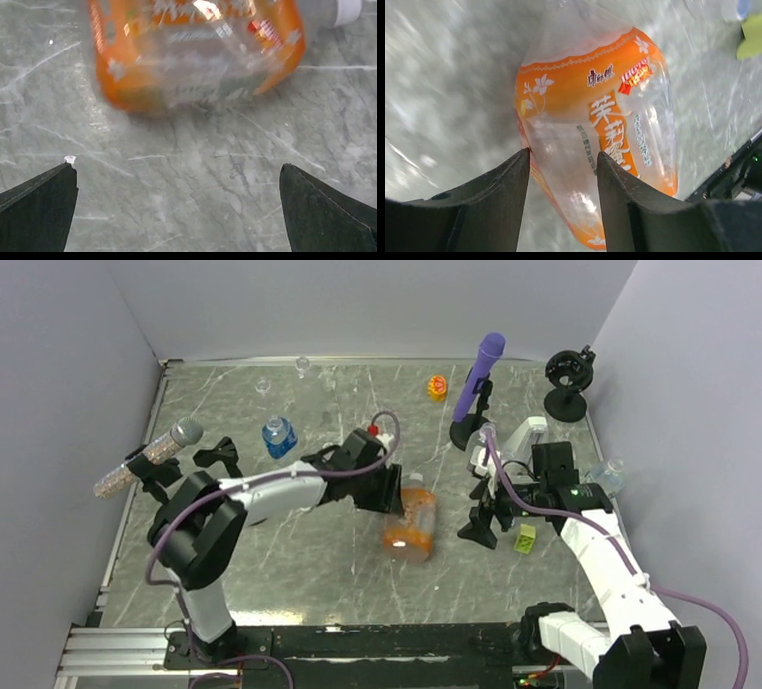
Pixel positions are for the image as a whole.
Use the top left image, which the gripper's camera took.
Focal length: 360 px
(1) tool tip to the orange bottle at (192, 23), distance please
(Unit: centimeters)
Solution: My estimate: 12.2 cm.
